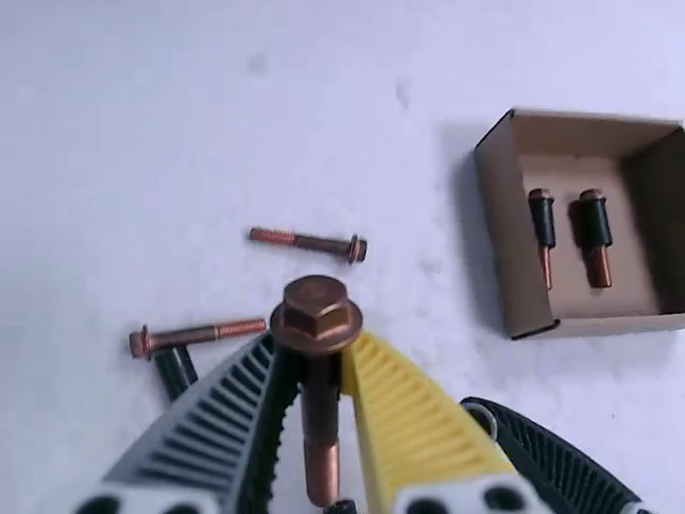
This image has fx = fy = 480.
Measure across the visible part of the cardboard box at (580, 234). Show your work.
Actual size ≈ 14.9 cm
Opposite edges: (580, 115), (580, 334)
Size in pixels = 334 - 115 = 219 px
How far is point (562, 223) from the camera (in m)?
0.361
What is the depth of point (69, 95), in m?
0.306
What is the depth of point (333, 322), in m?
0.113
